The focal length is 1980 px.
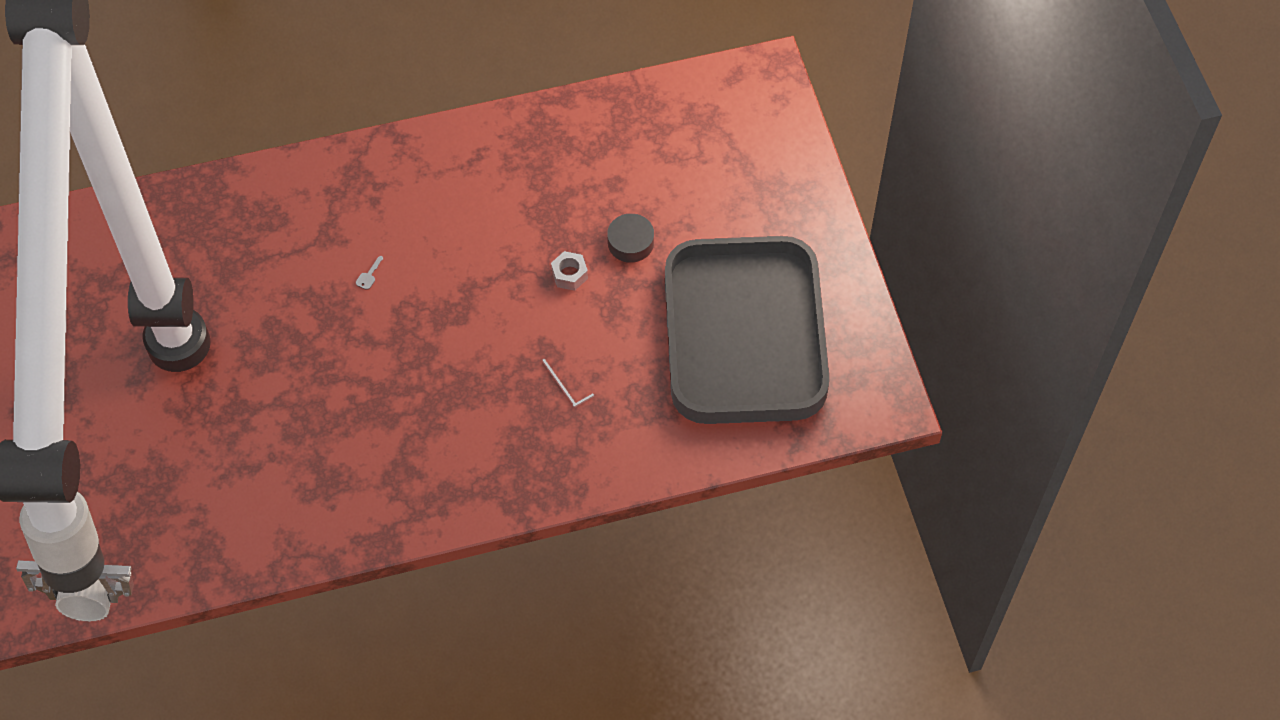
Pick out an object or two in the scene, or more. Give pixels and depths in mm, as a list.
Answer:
- cylinder [630, 237]: 2365 mm
- hex key [564, 389]: 2288 mm

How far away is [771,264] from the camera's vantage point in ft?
7.770

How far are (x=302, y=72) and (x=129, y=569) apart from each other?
1.872m

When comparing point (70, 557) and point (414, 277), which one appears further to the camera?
point (414, 277)

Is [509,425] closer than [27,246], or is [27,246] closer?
[27,246]

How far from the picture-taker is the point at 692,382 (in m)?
2.293

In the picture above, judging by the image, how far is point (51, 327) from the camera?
5.803ft

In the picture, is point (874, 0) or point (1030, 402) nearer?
point (1030, 402)

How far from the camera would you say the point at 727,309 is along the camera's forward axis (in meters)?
2.339

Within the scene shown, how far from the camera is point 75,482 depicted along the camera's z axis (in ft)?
5.861

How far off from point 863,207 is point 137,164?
4.243 feet

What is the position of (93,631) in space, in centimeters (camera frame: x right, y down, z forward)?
(-59.4, 29.5, 215.3)

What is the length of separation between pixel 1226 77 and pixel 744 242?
1623 millimetres

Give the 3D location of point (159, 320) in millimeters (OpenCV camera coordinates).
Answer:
(-537, -44, 2214)

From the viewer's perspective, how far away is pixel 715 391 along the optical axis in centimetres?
228.7

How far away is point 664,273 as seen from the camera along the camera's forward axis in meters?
2.366

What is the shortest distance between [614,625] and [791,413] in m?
0.953

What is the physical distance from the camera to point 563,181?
7.972ft
